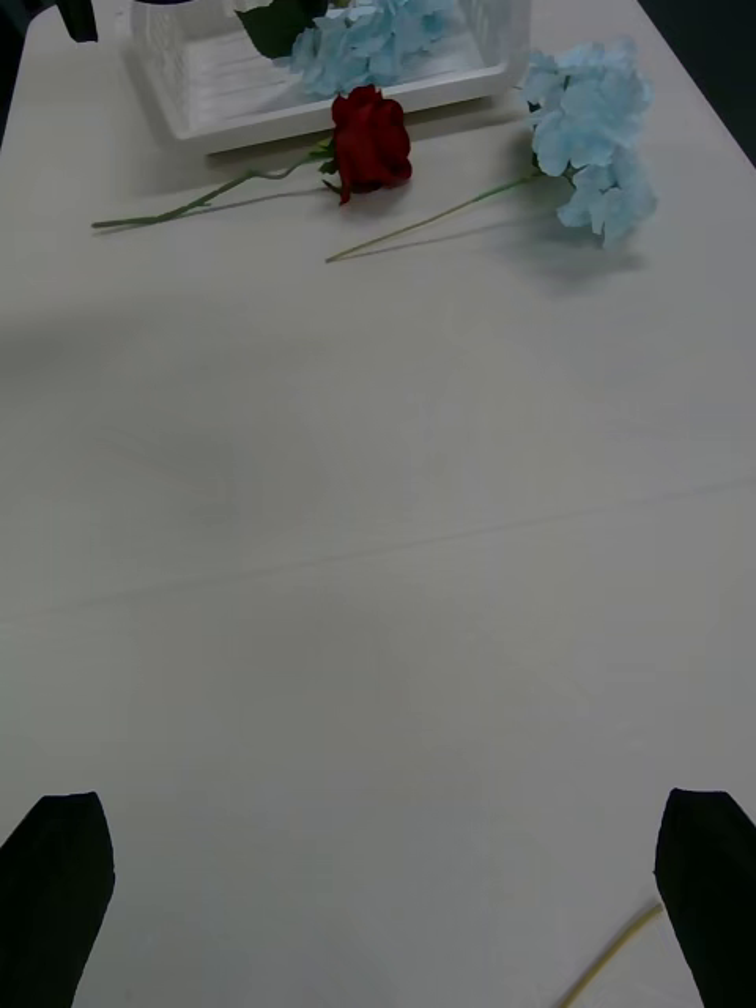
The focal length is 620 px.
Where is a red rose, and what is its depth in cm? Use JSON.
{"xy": [372, 137], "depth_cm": 53.4}
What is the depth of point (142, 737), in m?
0.376
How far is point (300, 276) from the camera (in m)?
0.542
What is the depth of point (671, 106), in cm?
59.0
